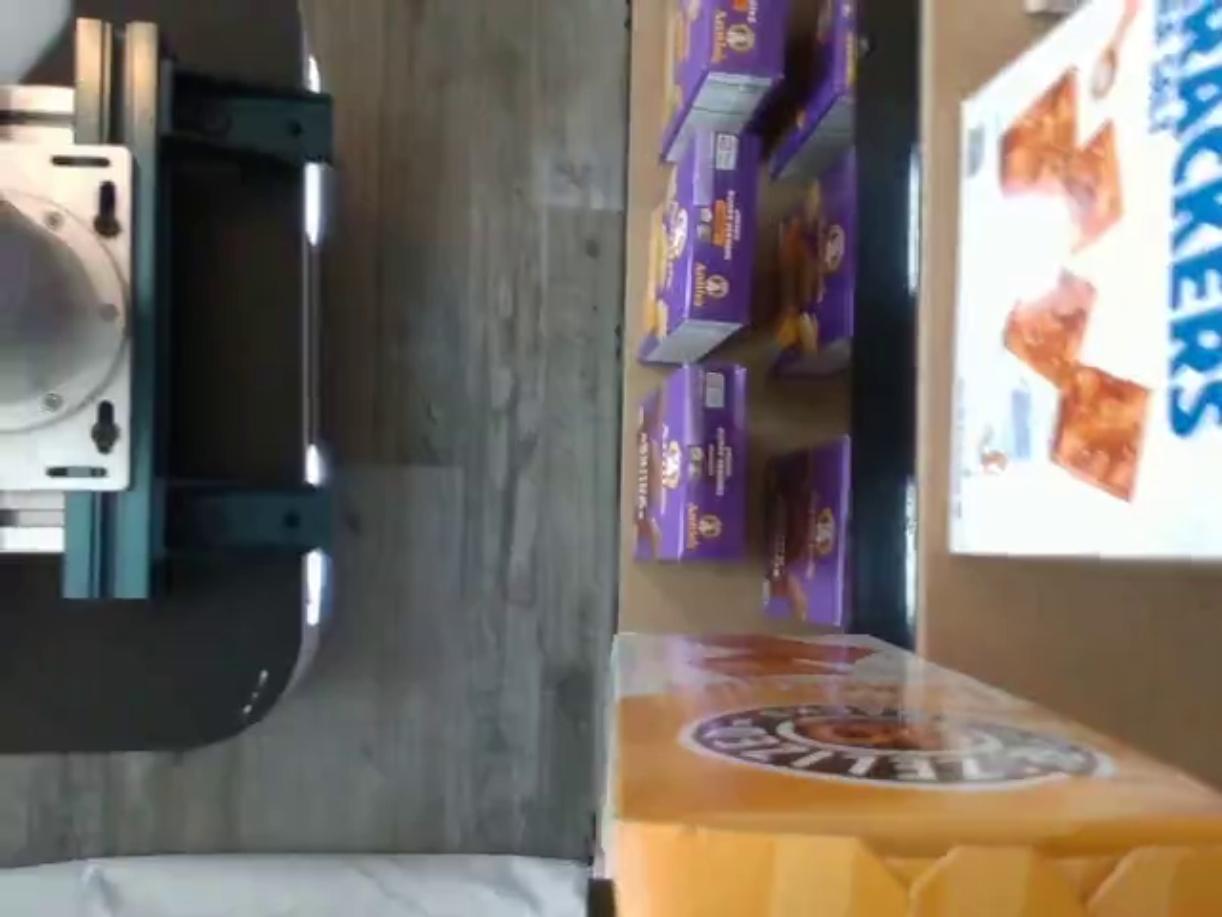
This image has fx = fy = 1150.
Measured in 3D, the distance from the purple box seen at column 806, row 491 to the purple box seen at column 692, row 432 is 14.3 cm.
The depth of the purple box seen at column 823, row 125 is 90.9 cm.
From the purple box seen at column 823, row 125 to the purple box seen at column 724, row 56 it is 12.2 cm.
